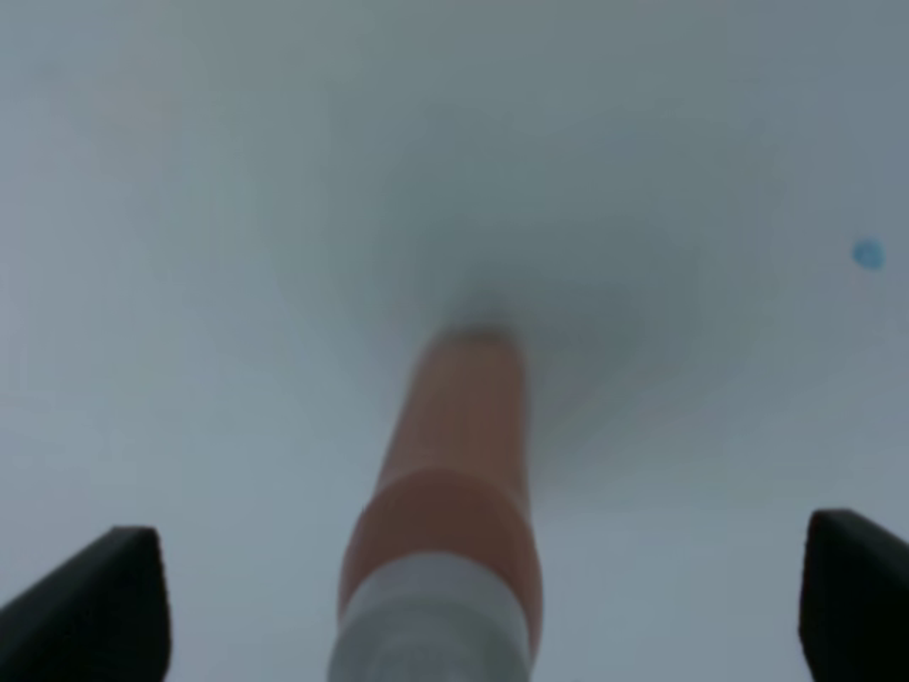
Q1. Which horizontal and vertical shift centers the end effector on the bottle? Answer in a sentence.
A1. The horizontal and vertical correction to target the bottle is 0.006 m left and 0.002 m down.

